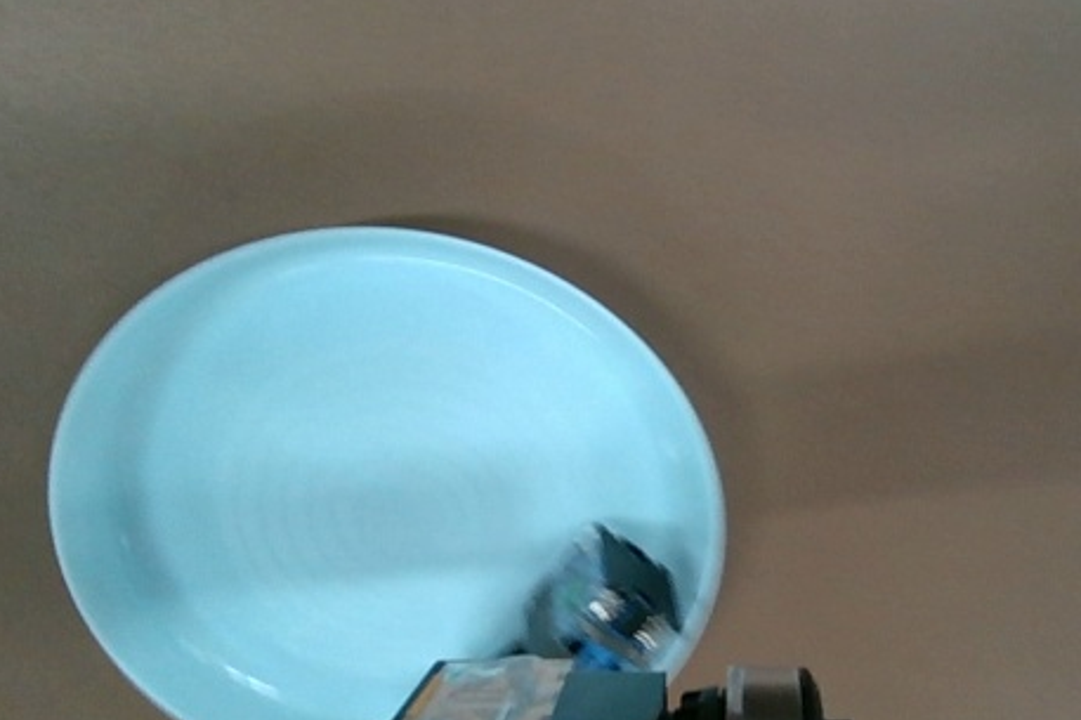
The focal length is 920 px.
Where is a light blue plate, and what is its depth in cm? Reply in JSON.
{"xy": [331, 452], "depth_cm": 26.5}
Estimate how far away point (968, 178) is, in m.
0.257
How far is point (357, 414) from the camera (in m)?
0.262
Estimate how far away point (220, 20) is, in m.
0.222
